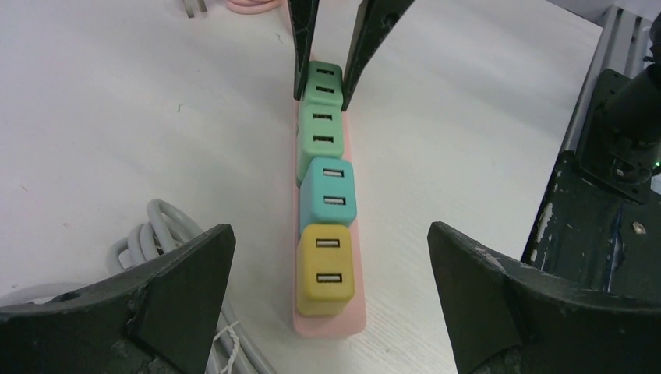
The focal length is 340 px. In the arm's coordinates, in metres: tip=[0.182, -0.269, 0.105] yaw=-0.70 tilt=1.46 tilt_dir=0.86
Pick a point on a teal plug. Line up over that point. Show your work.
Teal plug: pixel (326, 204)
Where the gripper would land: (325, 251)
Gap right in the picture ≈ 0.000 m
Gap up in the picture ≈ 0.026 m
Picture right, in the arm's axes = (cos(yaw), sin(yaw)) = (cos(-0.70), sin(-0.70)) = (0.765, -0.644)
Picture up, in the arm's axes = (-sin(yaw), cos(yaw)) = (0.644, 0.765)
Move = gap right * picture right + gap up * picture up = 0.000 * (0.765, -0.644) + 0.026 * (0.644, 0.765) = (0.017, 0.020) m
Goal = tip + move = (0.182, -0.269) + (0.017, 0.020) = (0.199, -0.249) m
Length of the move = sqrt(0.017^2 + 0.020^2) = 0.026 m
Lined up before the move (within 0.02 m)? 0.026 >= 0.02, so no
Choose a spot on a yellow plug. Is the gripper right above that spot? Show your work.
Yellow plug: pixel (324, 256)
Where the gripper would land: (325, 251)
Gap right in the picture ≈ 0.000 m
Gap up in the picture ≈ -0.003 m
Picture right, in the arm's axes = (cos(yaw), sin(yaw)) = (cos(-0.70), sin(-0.70)) = (0.765, -0.644)
Picture up, in the arm's axes = (-sin(yaw), cos(yaw)) = (0.644, 0.765)
Move = gap right * picture right + gap up * picture up = 0.000 * (0.765, -0.644) + (-0.003) * (0.644, 0.765) = (-0.002, -0.002) m
Goal = tip + move = (0.182, -0.269) + (-0.002, -0.002) = (0.180, -0.271) m
Length of the move = sqrt((-0.002)^2 + (-0.002)^2) = 0.003 m
Lined up (within 0.02 m)? 0.003 < 0.02, so yes
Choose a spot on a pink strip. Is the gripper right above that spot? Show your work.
Pink strip: pixel (343, 325)
Where the gripper would land: (325, 251)
Gap right in the picture ≈ 0.017 m
Gap up in the picture ≈ -0.025 m
Picture right, in the arm's axes = (cos(yaw), sin(yaw)) = (cos(-0.70), sin(-0.70)) = (0.765, -0.644)
Picture up, in the arm's axes = (-sin(yaw), cos(yaw)) = (0.644, 0.765)
Move = gap right * picture right + gap up * picture up = 0.017 * (0.765, -0.644) + (-0.025) * (0.644, 0.765) = (-0.003, -0.030) m
Goal = tip + move = (0.182, -0.269) + (-0.003, -0.030) = (0.179, -0.299) m
Length of the move = sqrt((-0.003)^2 + (-0.030)^2) = 0.030 m
Lined up (within 0.02 m)? 0.030 >= 0.02, so no
